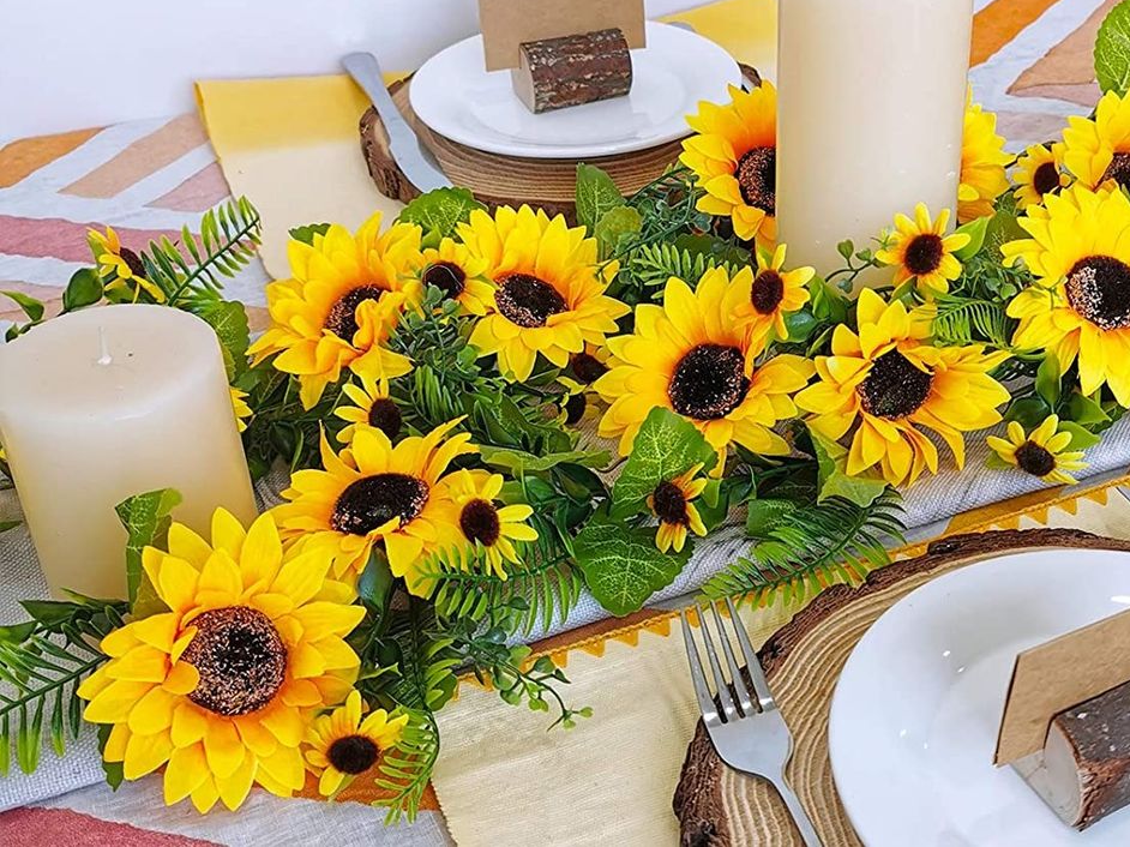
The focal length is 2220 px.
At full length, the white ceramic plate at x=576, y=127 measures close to 169 millimetres.
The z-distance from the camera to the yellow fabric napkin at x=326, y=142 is 1187 millimetres.
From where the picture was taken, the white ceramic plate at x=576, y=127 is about 1127 millimetres away.
